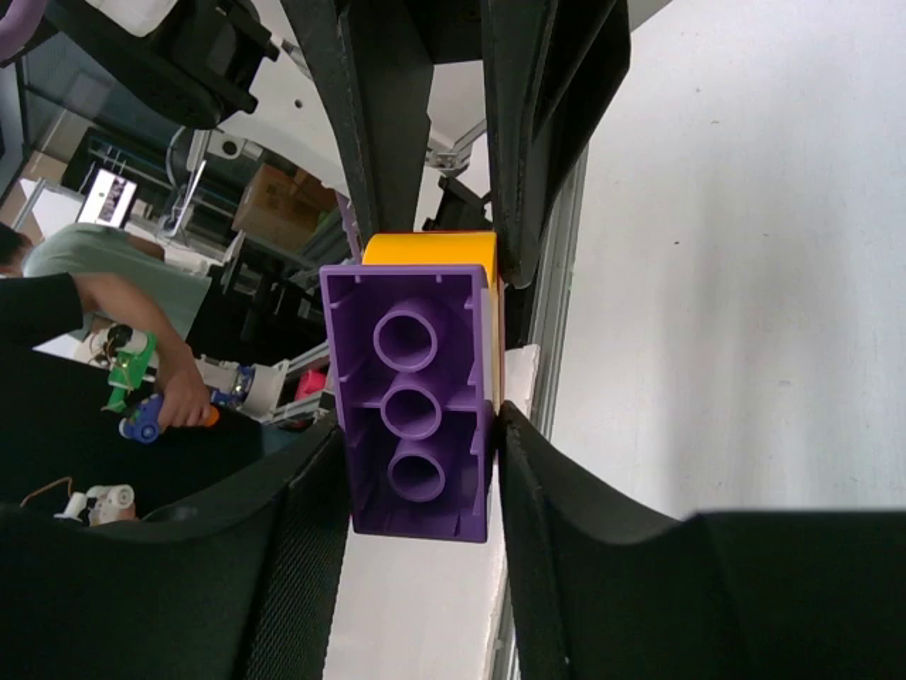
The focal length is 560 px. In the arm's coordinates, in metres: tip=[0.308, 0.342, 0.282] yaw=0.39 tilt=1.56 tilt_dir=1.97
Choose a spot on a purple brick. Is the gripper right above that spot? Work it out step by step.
Purple brick: at (414, 404)
Where the gripper would land: (851, 583)
Gap right in the image ≈ 0.015 m, after correcting for the viewing angle (in raw pixels, the point is left of the landing spot)
Gap up in the image ≈ -0.013 m, after correcting for the viewing angle (in raw pixels, the point is above the landing spot)
Image right, in the arm's axes = (cos(yaw), sin(yaw)) = (cos(0.39), sin(0.39)) = (0.925, 0.380)
Image up, in the arm's axes = (-sin(yaw), cos(yaw)) = (-0.380, 0.925)
Move = gap right * image right + gap up * image up = 0.015 * (0.925, 0.380) + (-0.013) * (-0.380, 0.925) = (0.019, -0.006) m
Target = tip + move = (0.308, 0.342) + (0.019, -0.006) = (0.327, 0.336) m
Distance to move = sqrt(0.019^2 + (-0.006)^2) = 0.01992 m
Lined up (within 0.02 m)? 0.01992 < 0.02, so yes
